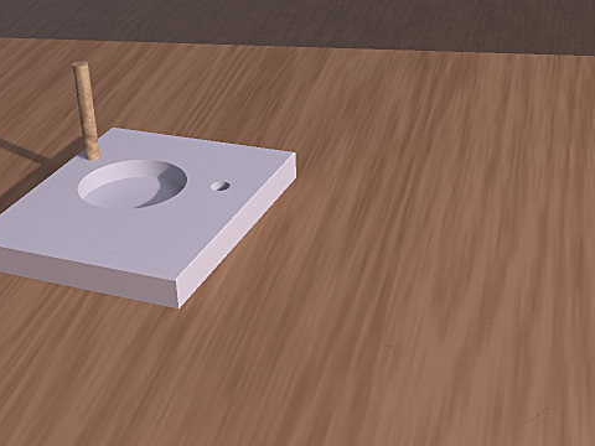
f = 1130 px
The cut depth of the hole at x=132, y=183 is 0.009 metres.
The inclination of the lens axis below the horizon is 29 deg.
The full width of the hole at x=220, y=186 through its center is 0.009 metres.
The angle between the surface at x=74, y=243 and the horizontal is 0 deg.
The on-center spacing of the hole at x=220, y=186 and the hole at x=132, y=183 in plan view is 0.039 metres.
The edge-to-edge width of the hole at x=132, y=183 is 0.048 metres.
